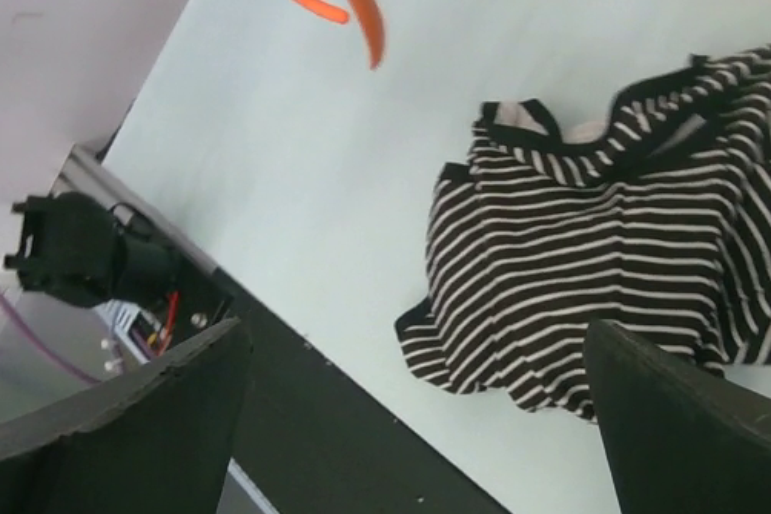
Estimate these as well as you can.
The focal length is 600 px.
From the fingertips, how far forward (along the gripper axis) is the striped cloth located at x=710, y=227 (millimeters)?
116
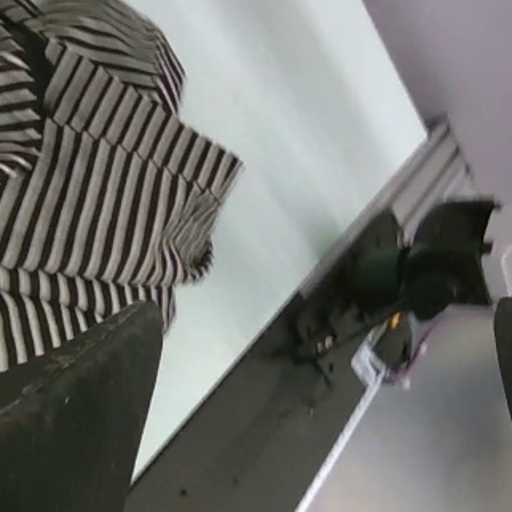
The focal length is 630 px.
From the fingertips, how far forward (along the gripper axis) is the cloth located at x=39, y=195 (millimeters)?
134
